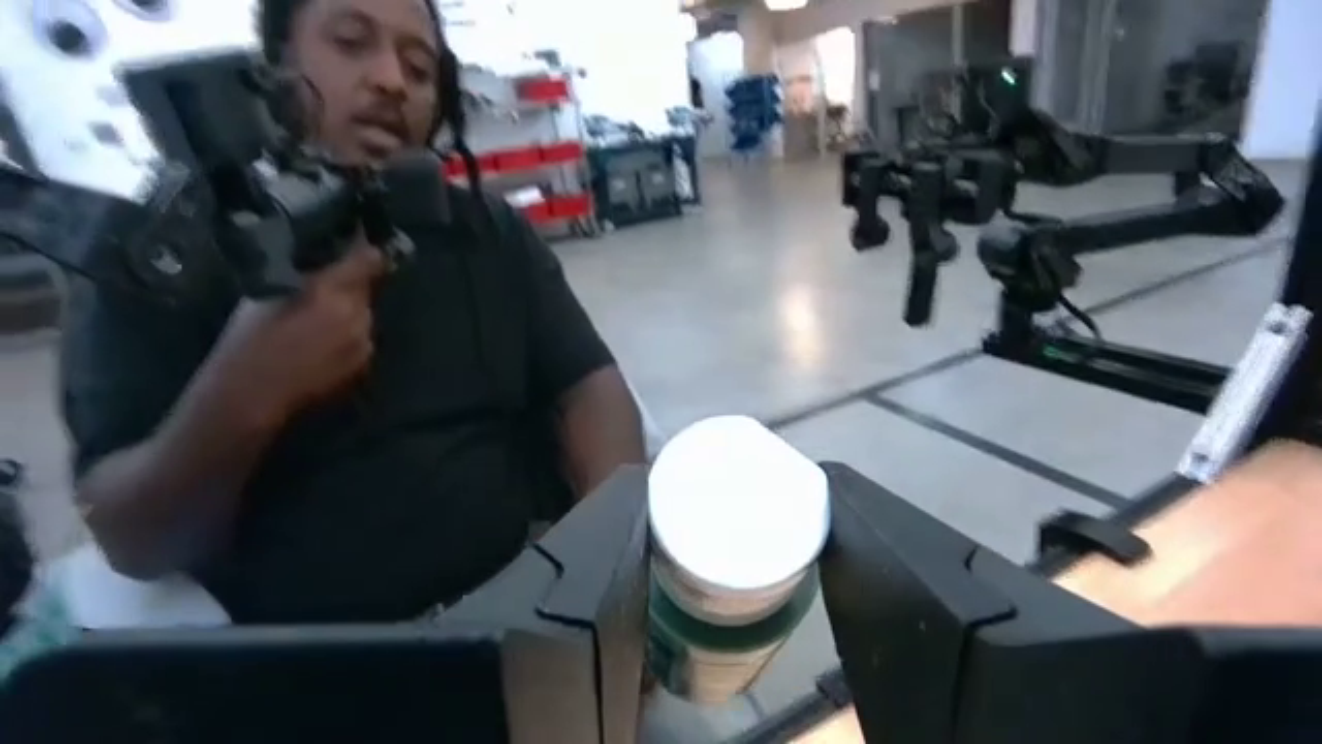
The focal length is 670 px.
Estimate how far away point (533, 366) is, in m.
0.822
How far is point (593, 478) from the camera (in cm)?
75.2
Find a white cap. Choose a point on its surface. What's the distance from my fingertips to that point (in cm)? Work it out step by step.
Where the fingertips would meet: pixel (728, 492), depth ≈ 10.9 cm
White cap: pixel (736, 486), depth ≈ 9.8 cm
Forward = object depth - fingertip depth = 9.8 - 10.9 = -1.1 cm
Right of the fingertips ≈ 0.0 cm
Down from the fingertips ≈ -0.3 cm
Distance = sqrt(forward^2 + right^2 + down^2) = sqrt((-1.1)^2 + 0.0^2 + (-0.3)^2) = 1.1 cm
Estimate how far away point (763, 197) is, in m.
5.942
